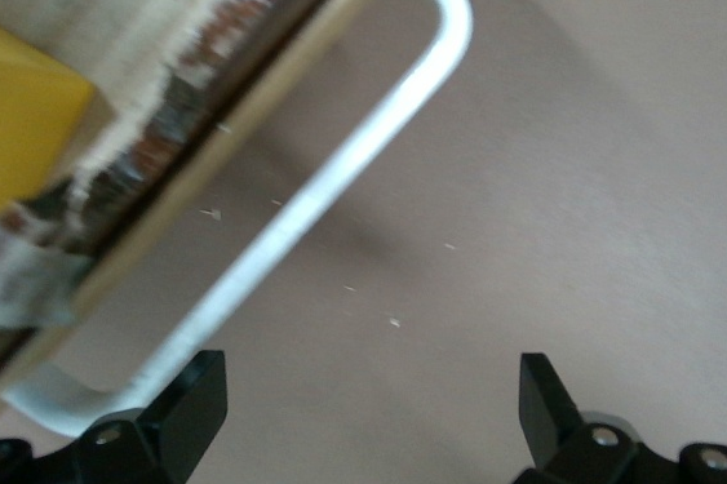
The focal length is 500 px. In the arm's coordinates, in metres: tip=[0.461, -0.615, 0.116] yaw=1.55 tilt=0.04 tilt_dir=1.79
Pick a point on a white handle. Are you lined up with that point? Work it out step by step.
White handle: pixel (52, 396)
Where the gripper would land: (378, 281)
Offset right in the picture ≈ -0.089 m
Offset up in the picture ≈ 0.008 m (measured in the arm's xy plane; from this camera angle, the point appears below the landing spot)
Picture right, in the arm's axes = (cos(yaw), sin(yaw)) = (cos(1.55), sin(1.55)) = (0.021, 1.000)
Picture up, in the arm's axes = (-sin(yaw), cos(yaw)) = (-1.000, 0.021)
Move = offset right × picture right + offset up × picture up = -0.089 × (0.021, 1.000) + 0.008 × (-1.000, 0.021) = (-0.010, -0.089) m
Target = tip + move = (0.461, -0.615) + (-0.010, -0.089) = (0.451, -0.704) m
Length of the move = √((-0.010)² + (-0.089)²) = 0.090 m
Lined up (within 0.02 m)? 0.090 ≥ 0.02, so no
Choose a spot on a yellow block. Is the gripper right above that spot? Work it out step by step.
Yellow block: pixel (36, 97)
Where the gripper would land: (378, 281)
Offset right in the picture ≈ -0.094 m
Offset up in the picture ≈ 0.092 m
Picture right, in the arm's axes = (cos(yaw), sin(yaw)) = (cos(1.55), sin(1.55)) = (0.021, 1.000)
Picture up, in the arm's axes = (-sin(yaw), cos(yaw)) = (-1.000, 0.021)
Move = offset right × picture right + offset up × picture up = -0.094 × (0.021, 1.000) + 0.092 × (-1.000, 0.021) = (-0.094, -0.092) m
Target = tip + move = (0.461, -0.615) + (-0.094, -0.092) = (0.367, -0.707) m
Length of the move = √((-0.094)² + (-0.092)²) = 0.132 m
Lined up (within 0.02 m)? 0.132 ≥ 0.02, so no
